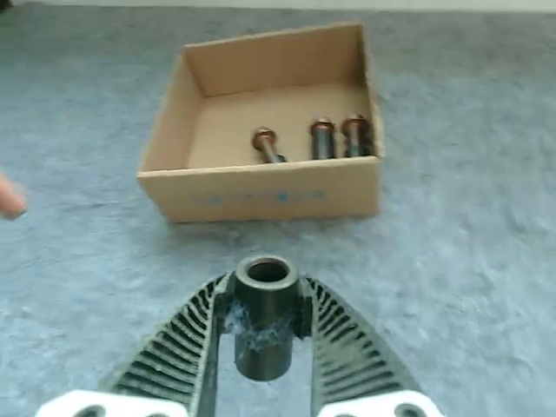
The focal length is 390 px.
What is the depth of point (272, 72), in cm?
33.1
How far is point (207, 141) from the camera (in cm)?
33.3
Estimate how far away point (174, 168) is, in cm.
30.3
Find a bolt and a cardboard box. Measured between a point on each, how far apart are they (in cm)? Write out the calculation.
Bolt: pixel (323, 129), depth ≈ 29.1 cm
Cardboard box: pixel (279, 80), depth ≈ 33.6 cm
Offset across the image ≈ 6.2 cm
Depth offset = 33.6 − 29.1 = 4.5 cm
Distance = √(offset across the image² + depth offset²) = √(6.2² + 4.5²) = 7.7 cm
